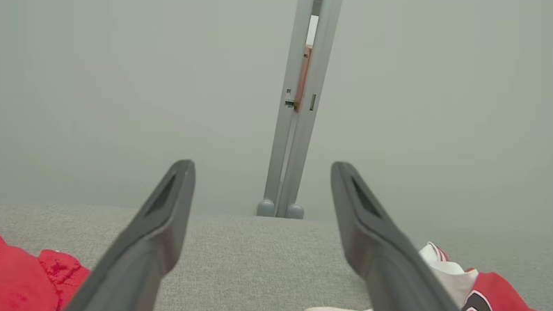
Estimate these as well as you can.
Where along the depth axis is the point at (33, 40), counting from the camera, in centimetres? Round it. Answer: I'd estimate 59 cm.
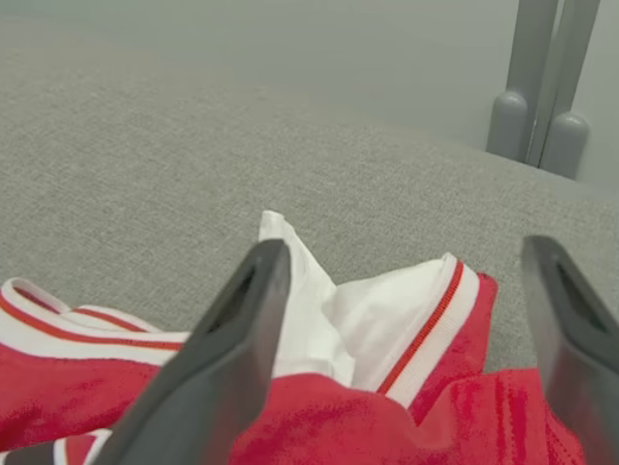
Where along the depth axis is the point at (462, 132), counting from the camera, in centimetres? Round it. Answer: I'd estimate 69 cm.
